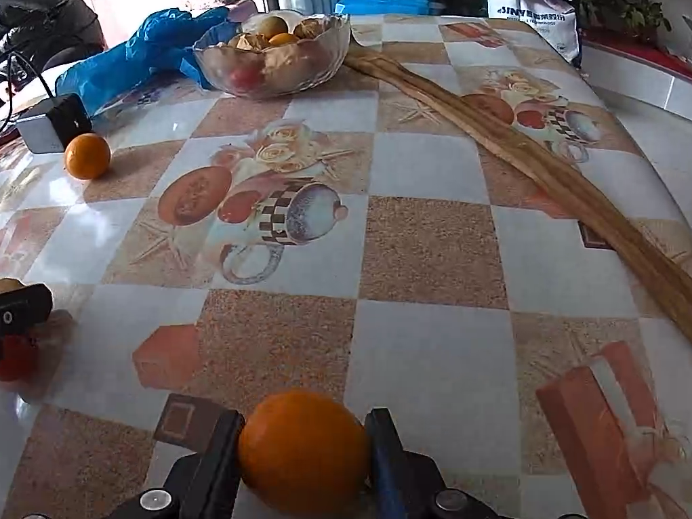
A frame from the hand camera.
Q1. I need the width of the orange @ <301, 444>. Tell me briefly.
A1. The estimated width of the orange @ <301, 444> is 3.1 centimeters.

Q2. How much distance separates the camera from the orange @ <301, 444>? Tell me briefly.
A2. Seen from the camera, the orange @ <301, 444> lies at a depth of 9.1 centimeters.

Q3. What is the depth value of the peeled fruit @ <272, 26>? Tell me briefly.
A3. The z-distance from the camera to the peeled fruit @ <272, 26> is 28.0 centimeters.

